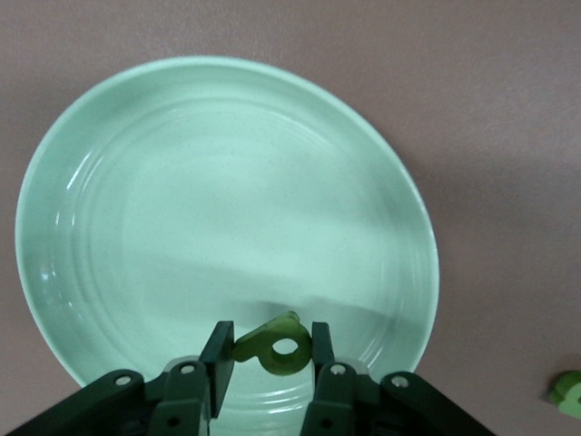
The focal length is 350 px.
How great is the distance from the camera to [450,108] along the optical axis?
156 millimetres

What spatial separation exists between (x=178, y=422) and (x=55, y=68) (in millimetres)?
173

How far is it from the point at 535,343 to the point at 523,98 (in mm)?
125

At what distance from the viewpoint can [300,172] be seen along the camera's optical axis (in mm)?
165

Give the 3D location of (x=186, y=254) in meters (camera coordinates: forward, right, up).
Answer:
(0.185, -0.056, -0.017)

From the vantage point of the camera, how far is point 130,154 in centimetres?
17.1

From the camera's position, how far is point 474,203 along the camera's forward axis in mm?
167

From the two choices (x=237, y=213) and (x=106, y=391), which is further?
(x=237, y=213)

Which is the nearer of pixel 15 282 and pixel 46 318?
pixel 46 318

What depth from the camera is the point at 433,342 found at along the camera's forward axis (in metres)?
0.189

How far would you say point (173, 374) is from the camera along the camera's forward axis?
0.115 m

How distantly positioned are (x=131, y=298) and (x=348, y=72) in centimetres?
16.3

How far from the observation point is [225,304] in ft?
0.622

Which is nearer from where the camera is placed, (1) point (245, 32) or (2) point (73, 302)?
(1) point (245, 32)

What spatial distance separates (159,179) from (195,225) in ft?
0.095

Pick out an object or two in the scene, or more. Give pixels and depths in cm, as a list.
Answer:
- green plate (136,181): 17.6 cm
- small green looped letter (272,342): 15.6 cm

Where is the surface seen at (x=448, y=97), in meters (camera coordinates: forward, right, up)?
(0.155, 0.069, 0.055)

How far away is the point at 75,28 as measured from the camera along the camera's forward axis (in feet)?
0.535
